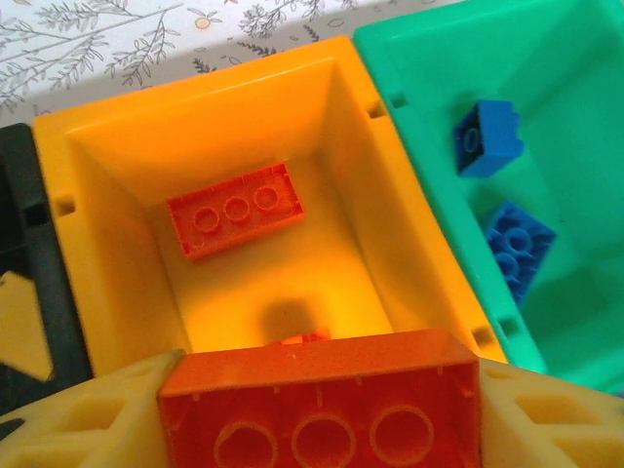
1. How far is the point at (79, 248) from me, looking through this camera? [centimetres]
11.9 cm.
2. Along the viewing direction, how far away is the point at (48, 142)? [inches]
5.0 in.
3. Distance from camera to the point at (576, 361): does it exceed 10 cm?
Yes.
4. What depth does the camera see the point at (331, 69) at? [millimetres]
148 mm.
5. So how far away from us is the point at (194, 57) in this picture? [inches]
8.9 in.
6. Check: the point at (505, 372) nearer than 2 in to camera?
No.
